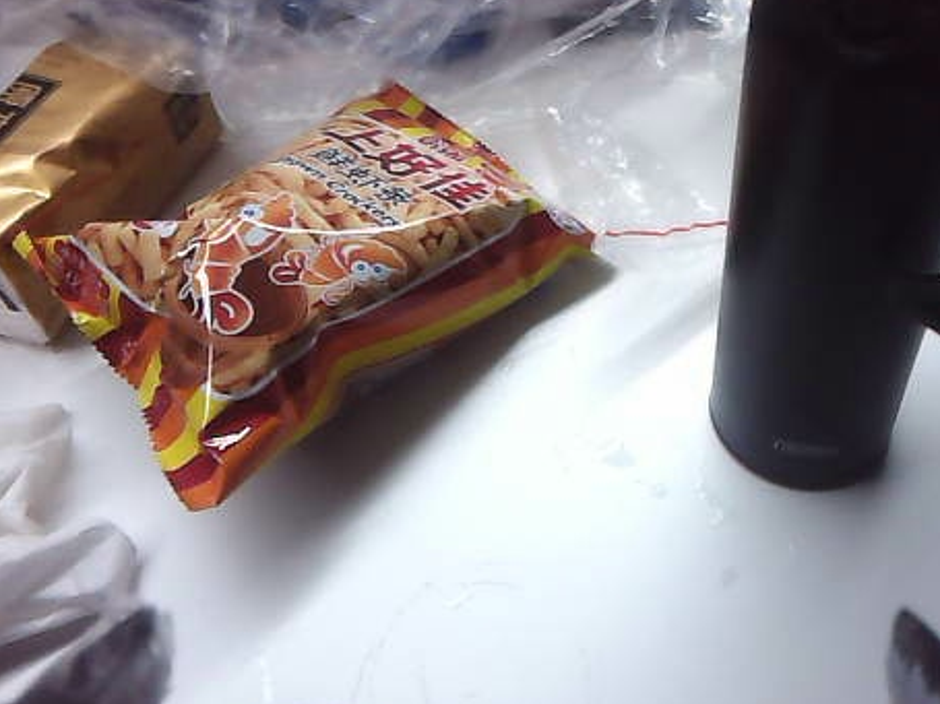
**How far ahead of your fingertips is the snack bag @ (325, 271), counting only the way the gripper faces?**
about 0.204 m

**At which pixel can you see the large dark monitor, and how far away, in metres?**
not in this picture

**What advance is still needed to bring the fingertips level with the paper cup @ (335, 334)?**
not visible

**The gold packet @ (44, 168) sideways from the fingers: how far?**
left by 0.207 m

